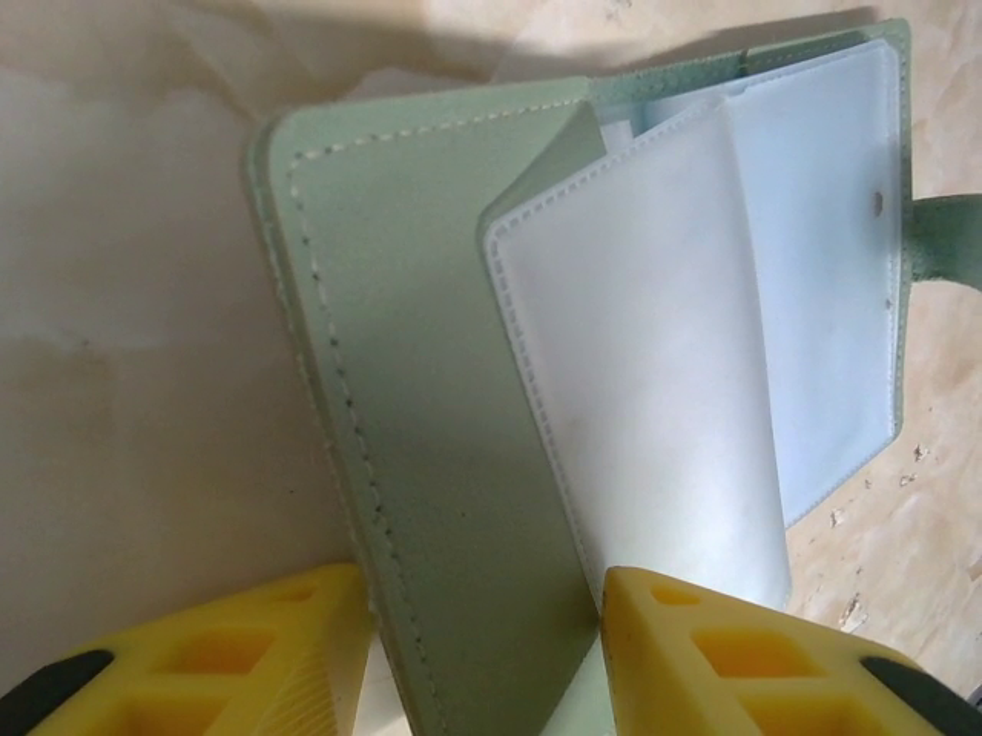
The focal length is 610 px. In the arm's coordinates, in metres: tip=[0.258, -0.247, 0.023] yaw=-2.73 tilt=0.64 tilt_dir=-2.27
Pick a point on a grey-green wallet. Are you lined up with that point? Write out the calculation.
Grey-green wallet: pixel (599, 310)
Spot straight below the gripper: (486, 593)
Gap right in the image ≈ 0.016 m
Gap up in the image ≈ 0.043 m
Image right, in the arm's axes = (cos(yaw), sin(yaw)) = (cos(-2.73), sin(-2.73)) = (-0.916, -0.400)
Image up, in the arm's axes = (-sin(yaw), cos(yaw)) = (0.400, -0.916)
Move = gap right * image right + gap up * image up = 0.016 * (-0.916, -0.400) + 0.043 * (0.400, -0.916) = (0.003, -0.046) m
Target = tip + move = (0.258, -0.247) + (0.003, -0.046) = (0.261, -0.293) m
Distance to move = sqrt(0.003^2 + (-0.046)^2) = 0.046 m
Lined up (within 0.02 m)? 0.046 >= 0.02, so no
